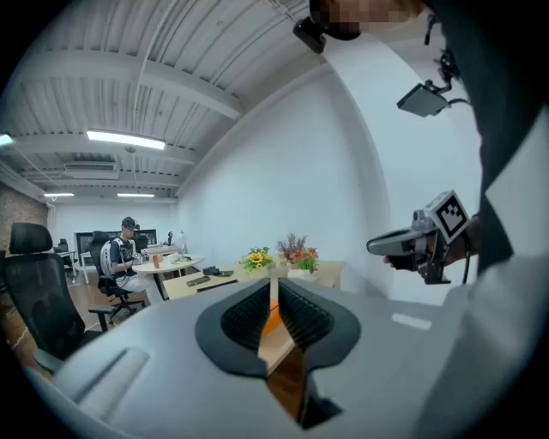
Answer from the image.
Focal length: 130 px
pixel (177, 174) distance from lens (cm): 365
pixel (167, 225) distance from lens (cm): 431
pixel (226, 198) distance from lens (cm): 203
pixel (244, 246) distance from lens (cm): 177
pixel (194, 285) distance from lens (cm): 73
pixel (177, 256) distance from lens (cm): 146
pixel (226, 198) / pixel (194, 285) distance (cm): 153
